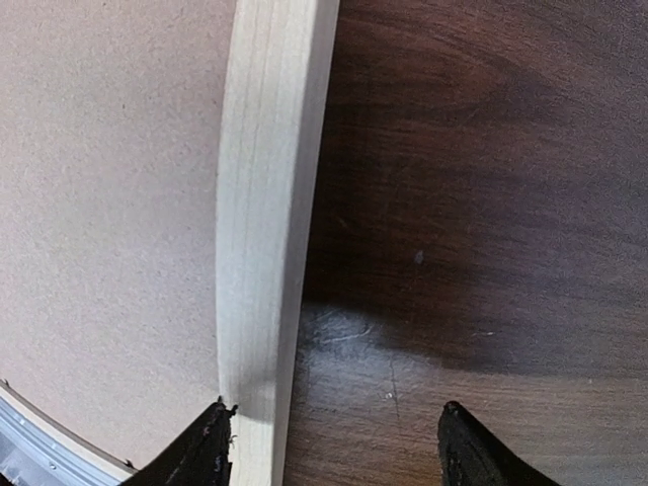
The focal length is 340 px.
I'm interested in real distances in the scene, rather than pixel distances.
spatial distance pixel column 122, row 143 to pixel column 99, row 384 = 0.13 m
depth reading for pixel column 99, row 384 = 0.14 m
Euclidean distance pixel column 289, row 102 to pixel column 407, row 447 = 0.14 m
distance camera to pixel column 407, row 447 = 0.12 m
pixel column 156, row 148 / pixel column 571, row 171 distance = 0.13 m
farthest of pixel column 289, row 102 and pixel column 122, row 143 = Pixel column 122, row 143
pixel column 571, row 171 distance to camera = 0.08 m
pixel column 141, row 42 camera depth = 0.09 m
